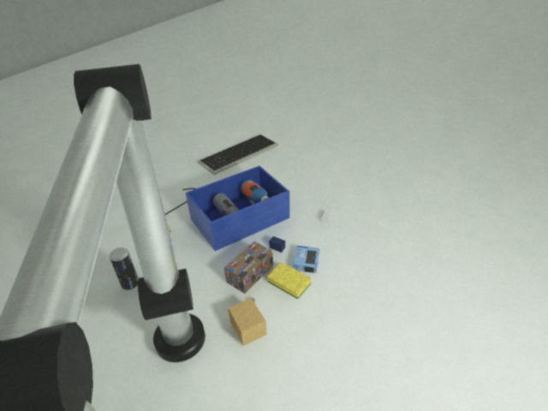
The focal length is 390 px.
- camera-nearest of the surface at 231,283 and the keyboard at pixel 236,154: surface at 231,283
- which nearer the block at pixel 276,244 or the surface at 3,383: surface at 3,383
- depth of the surface at 35,201 (mm): 1550
- the box at pixel 248,266 z distance from camera (mm): 1153
- range the sponge at pixel 288,280 to the box at pixel 248,266 (mm): 125
- nearer of the sponge at pixel 288,280 and the surface at 261,233: sponge at pixel 288,280
